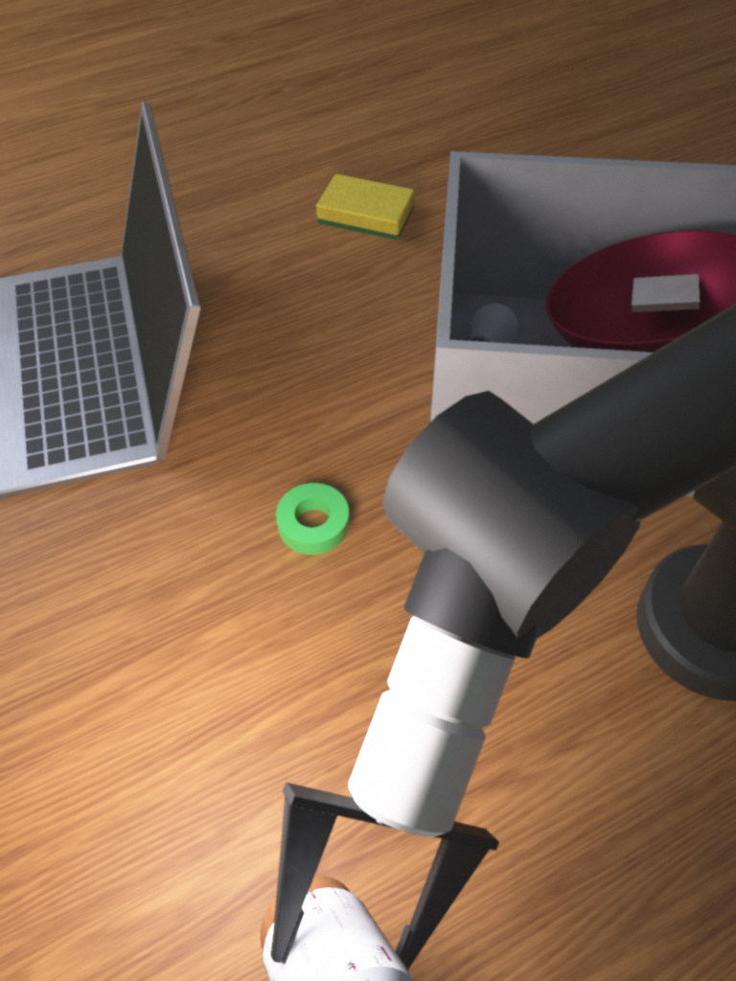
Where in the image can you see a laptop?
[99,347]

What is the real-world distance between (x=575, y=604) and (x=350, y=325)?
1.676ft

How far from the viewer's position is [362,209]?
39.11 inches

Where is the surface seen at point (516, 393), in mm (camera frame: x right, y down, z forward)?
(121, -79, 697)

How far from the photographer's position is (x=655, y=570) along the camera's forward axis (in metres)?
0.706

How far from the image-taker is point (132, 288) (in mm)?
901

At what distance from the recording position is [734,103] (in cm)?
115.9

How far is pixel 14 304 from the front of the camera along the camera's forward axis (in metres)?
0.926

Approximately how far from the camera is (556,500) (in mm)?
429

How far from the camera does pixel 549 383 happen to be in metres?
0.684

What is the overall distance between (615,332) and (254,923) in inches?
23.83

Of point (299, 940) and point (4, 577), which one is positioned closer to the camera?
point (299, 940)

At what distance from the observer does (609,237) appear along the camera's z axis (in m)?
0.863

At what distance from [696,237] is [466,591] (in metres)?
0.549

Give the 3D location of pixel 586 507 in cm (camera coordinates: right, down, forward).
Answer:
(10.9, 0.8, 42.6)

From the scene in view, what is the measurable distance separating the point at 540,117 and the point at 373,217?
1.088 ft

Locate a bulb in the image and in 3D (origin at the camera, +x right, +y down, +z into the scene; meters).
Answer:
[494, 325], at (0.126, -0.165, 0.855)

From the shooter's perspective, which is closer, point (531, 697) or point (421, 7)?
point (531, 697)

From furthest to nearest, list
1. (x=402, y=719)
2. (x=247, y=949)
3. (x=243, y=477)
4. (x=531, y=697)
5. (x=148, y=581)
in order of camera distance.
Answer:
1. (x=243, y=477)
2. (x=148, y=581)
3. (x=531, y=697)
4. (x=247, y=949)
5. (x=402, y=719)
